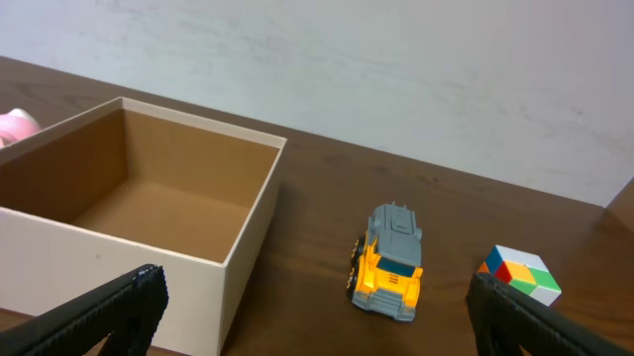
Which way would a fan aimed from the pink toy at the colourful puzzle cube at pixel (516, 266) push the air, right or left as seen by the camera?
right
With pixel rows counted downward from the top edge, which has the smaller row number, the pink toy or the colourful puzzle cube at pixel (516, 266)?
the pink toy
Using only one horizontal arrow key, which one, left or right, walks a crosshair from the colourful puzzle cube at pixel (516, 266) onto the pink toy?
left
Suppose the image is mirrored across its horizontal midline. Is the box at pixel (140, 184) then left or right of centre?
left
